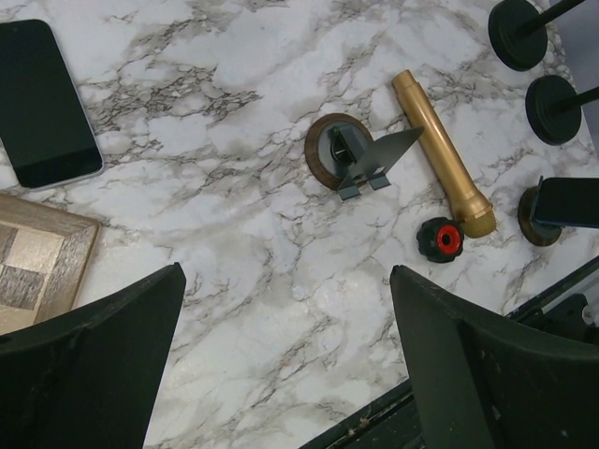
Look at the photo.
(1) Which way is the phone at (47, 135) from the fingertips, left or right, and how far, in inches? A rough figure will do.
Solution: 9 inches to the left
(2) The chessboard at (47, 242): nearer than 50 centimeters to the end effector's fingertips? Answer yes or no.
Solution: Yes
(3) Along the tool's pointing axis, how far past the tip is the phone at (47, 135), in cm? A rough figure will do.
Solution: 19 centimeters
